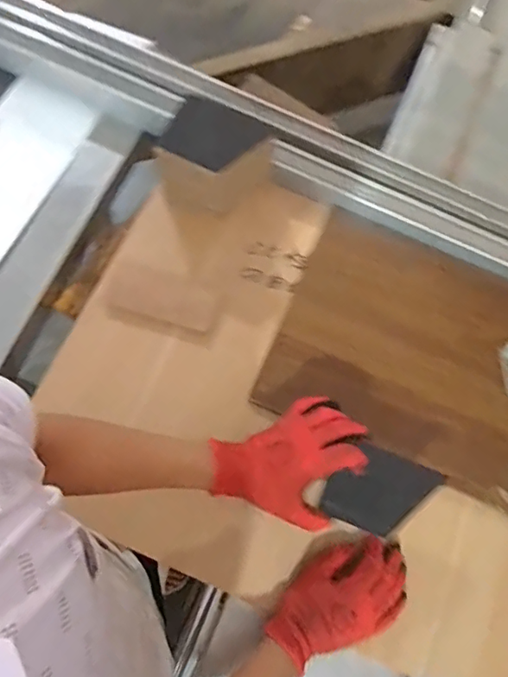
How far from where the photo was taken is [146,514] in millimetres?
627

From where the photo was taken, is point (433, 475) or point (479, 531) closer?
point (433, 475)

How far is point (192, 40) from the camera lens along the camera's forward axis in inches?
77.29

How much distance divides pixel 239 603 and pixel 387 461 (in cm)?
24.8

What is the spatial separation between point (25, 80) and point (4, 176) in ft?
0.516

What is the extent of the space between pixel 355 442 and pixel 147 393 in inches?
10.68

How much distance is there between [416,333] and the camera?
0.708 meters

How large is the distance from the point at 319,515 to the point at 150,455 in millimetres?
190

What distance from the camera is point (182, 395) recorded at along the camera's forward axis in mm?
666

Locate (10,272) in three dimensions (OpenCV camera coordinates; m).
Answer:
(-0.341, -0.093, 0.725)

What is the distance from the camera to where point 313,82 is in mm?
1538

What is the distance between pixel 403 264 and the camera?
2.435 feet

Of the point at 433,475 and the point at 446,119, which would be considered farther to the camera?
the point at 446,119

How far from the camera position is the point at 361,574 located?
1.911 feet

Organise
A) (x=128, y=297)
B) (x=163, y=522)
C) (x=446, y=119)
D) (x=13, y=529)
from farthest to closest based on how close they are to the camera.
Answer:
1. (x=446, y=119)
2. (x=128, y=297)
3. (x=163, y=522)
4. (x=13, y=529)

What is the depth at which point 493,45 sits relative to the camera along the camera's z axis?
92.4 cm

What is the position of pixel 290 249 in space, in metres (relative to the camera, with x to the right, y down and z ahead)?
(0.054, -0.130, 0.759)

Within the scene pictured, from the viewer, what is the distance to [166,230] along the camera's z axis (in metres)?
0.732

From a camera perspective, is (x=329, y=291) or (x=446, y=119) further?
(x=446, y=119)

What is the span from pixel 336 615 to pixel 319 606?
0.021m

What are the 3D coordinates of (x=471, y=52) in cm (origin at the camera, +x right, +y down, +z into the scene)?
(37.9, -50.0, 90.2)

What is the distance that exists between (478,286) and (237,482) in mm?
431

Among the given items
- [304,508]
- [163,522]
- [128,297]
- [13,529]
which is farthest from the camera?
[128,297]
